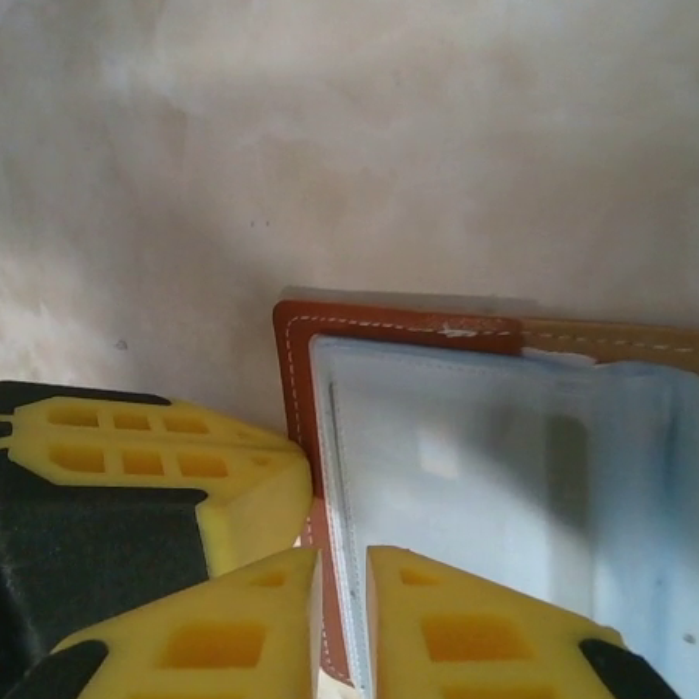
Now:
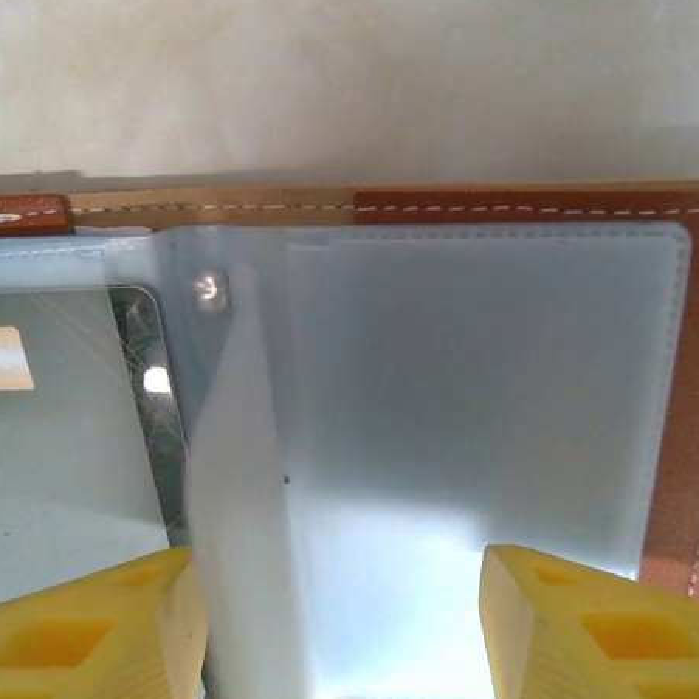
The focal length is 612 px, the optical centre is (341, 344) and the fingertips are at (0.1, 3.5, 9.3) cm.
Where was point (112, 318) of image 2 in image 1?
[543, 437]
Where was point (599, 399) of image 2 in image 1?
out of view
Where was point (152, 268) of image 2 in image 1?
[591, 398]
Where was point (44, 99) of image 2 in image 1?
[512, 237]
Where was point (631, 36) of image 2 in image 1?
out of view
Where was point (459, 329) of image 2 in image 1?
out of view
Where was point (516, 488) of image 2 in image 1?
out of view
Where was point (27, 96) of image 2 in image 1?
[498, 233]
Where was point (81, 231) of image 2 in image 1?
[528, 353]
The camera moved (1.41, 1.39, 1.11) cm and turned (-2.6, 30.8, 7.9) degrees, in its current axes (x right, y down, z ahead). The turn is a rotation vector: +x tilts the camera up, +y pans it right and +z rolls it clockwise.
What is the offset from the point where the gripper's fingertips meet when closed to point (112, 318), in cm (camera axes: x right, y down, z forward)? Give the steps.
Same point in image 1: (543, 437)
Lens distortion: small
With the camera's turn undone = (543, 437) rotated by (2.6, -30.8, -7.9) degrees = (214, 401)
Disparity in x = 214 - 112 = 102 px
Pixels from centre = 214 - 341 = -127 px
Depth = (focal length · move right - pixels from centre · move ahead) / disparity = (612 · 1.41 - (-127) · 1.11) / 102 = (862.92 - (-140.97)) / 102 = 1003.89 / 102 = 9.8 cm
Right of the camera = (x - centre x) · depth / focal length = (112 - 341) · 9.8 / 612 = -3.7 cm
Down from the camera = (y - centre y) · depth / focal length = (318 - 344) · 9.8 / 612 = -0.4 cm
From the fingertips = (right, down, depth) - fingertips = (-3.7, -0.4, 9.8) - (0.1, 3.5, 9.3) = (-3.8, -3.9, 0.5) cm
Between the fingers? no
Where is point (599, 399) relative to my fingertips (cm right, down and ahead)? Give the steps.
Same point in image 1: out of view, so can't triangulate
Estimated depth ≈ 9.6 cm
Right of the camera = (x - centre x) · depth / focal length = (599 - 341) · 9.6 / 612 = 4.0 cm
Down from the camera = (y - centre y) · depth / focal length = (399 - 344) · 9.6 / 612 = 0.9 cm
From the fingertips = (right, down, depth) - fingertips = (4.0, 0.9, 9.6) - (0.1, 3.5, 9.3) = (3.9, -2.6, 0.3) cm
Between the fingers? no
